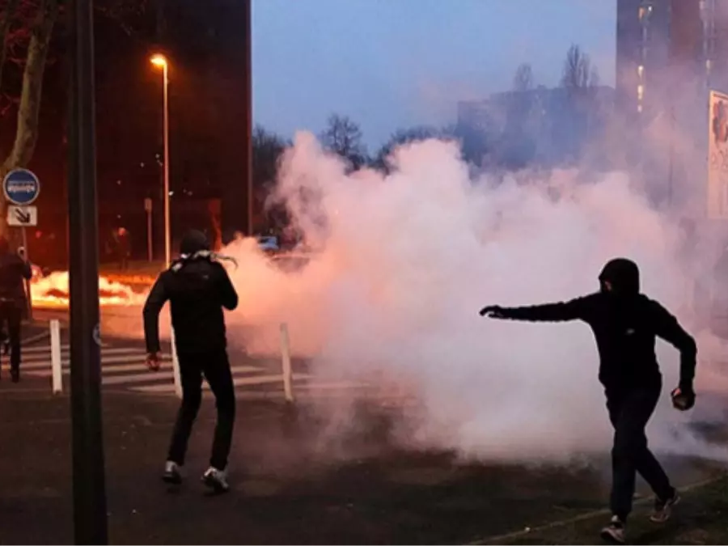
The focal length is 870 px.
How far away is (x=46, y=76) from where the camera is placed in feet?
107

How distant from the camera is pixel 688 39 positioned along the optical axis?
16791mm

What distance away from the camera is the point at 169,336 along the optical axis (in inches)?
651

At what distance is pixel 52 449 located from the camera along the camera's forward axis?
25.5 ft

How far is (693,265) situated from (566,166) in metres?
2.93

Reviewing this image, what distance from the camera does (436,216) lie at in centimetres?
937

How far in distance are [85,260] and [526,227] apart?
539 cm

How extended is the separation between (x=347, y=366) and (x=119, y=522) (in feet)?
21.1

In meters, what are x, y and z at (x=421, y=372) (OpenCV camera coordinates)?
(0.61, 1.07, 9.42)

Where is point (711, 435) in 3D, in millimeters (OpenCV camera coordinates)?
(3360, 1574, 8578)

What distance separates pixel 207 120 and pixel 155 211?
5.01 meters

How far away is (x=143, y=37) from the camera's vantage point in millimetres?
37665

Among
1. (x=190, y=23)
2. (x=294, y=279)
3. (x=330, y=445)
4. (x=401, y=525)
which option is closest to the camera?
(x=401, y=525)

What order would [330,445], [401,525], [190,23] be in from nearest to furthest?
[401,525] < [330,445] < [190,23]

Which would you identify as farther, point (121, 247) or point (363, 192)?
point (121, 247)

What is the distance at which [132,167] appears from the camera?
40897mm

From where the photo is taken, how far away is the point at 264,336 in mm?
16145

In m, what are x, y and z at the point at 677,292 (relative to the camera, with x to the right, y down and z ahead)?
(3.51, 0.22, 9.92)

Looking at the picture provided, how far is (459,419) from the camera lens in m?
8.50

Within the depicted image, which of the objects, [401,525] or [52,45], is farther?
[52,45]

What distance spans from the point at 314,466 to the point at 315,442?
34.9 inches

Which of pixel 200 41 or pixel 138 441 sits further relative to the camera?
pixel 200 41

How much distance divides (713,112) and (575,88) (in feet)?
23.0
